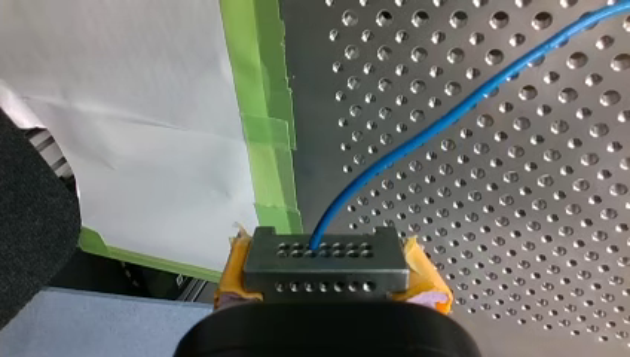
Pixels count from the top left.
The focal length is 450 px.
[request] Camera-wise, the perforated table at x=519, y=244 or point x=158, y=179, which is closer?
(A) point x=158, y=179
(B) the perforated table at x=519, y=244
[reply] (B) the perforated table at x=519, y=244
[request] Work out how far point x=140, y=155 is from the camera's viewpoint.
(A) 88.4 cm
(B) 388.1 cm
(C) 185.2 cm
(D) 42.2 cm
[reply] (D) 42.2 cm
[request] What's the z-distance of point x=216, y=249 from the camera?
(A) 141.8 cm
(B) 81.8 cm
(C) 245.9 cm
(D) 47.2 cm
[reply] (D) 47.2 cm
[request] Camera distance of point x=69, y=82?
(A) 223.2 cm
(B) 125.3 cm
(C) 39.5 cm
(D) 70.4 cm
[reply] (C) 39.5 cm
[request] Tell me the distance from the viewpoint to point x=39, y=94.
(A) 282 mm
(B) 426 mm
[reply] (B) 426 mm
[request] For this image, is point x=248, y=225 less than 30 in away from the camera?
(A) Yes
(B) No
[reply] (A) Yes
